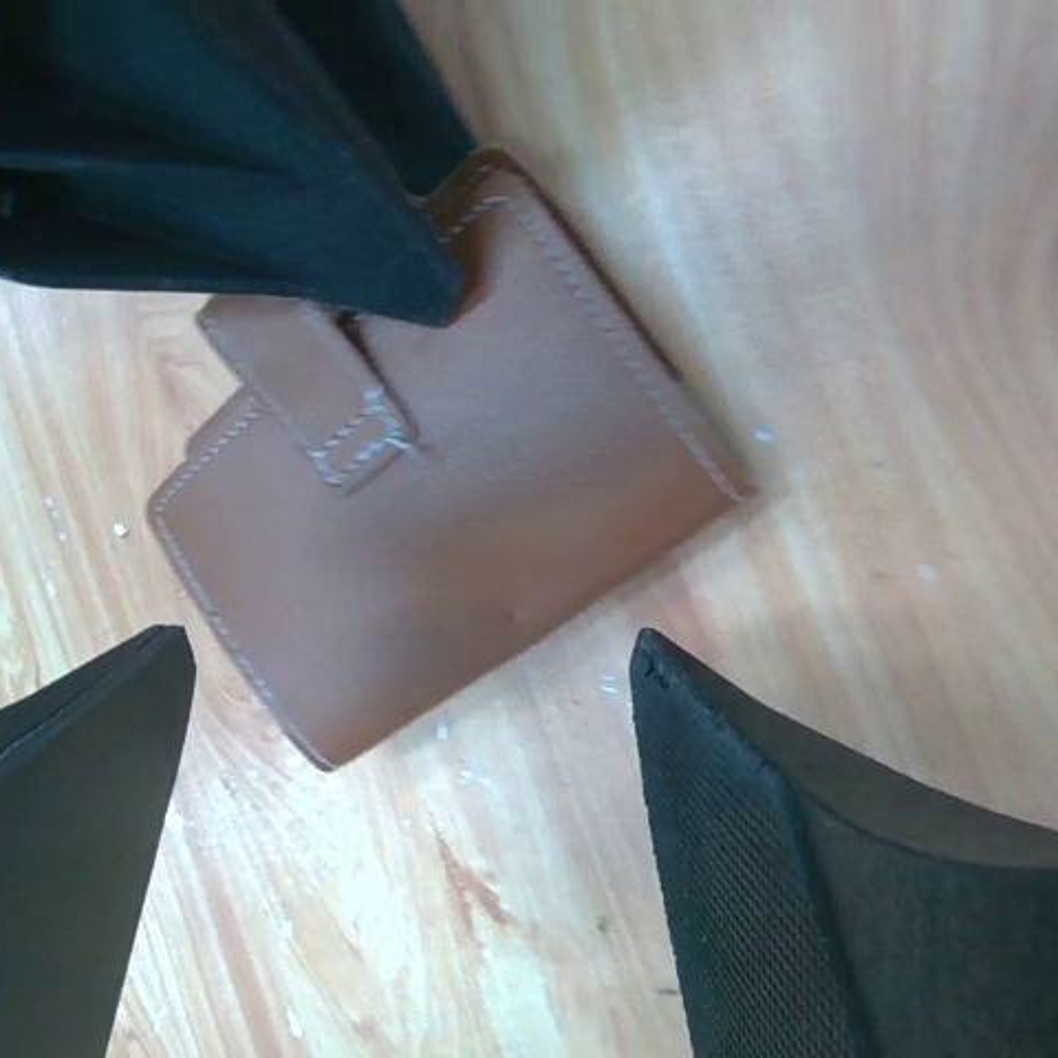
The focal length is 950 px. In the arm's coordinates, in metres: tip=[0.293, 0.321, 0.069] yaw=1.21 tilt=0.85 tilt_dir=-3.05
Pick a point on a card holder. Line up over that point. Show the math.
Card holder: at (437, 479)
Going straight down, the gripper lands at: (482, 609)
Error right in the picture ≈ -0.008 m
Error up in the picture ≈ 0.025 m
Picture right, in the arm's axes = (cos(yaw), sin(yaw)) = (cos(1.21), sin(1.21)) = (0.353, 0.936)
Picture up, in the arm's axes = (-sin(yaw), cos(yaw)) = (-0.936, 0.353)
Move = error right × picture right + error up × picture up = -0.008 × (0.353, 0.936) + 0.025 × (-0.936, 0.353) = (-0.026, 0.001) m
New position = tip + move = (0.293, 0.321) + (-0.026, 0.001) = (0.267, 0.322) m
Distance to move = √((-0.026)² + 0.001²) = 0.026 m
Lined up to begin with (within 0.02 m)? 0.026 ≥ 0.02, so no
